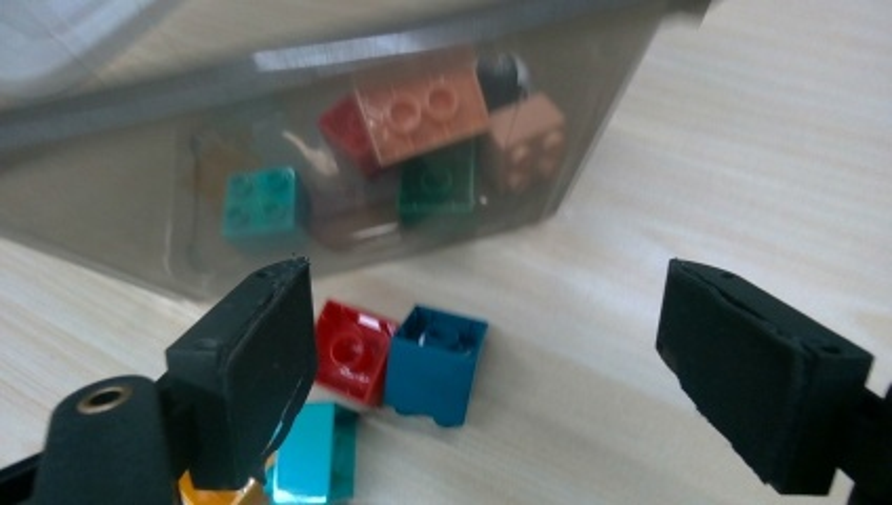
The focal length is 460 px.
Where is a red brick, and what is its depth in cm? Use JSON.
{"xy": [352, 352], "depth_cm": 17.9}
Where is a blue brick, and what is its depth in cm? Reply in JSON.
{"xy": [436, 360], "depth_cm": 16.1}
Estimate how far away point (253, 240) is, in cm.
16.0
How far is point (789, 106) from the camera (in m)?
0.233
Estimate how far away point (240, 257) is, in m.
0.171
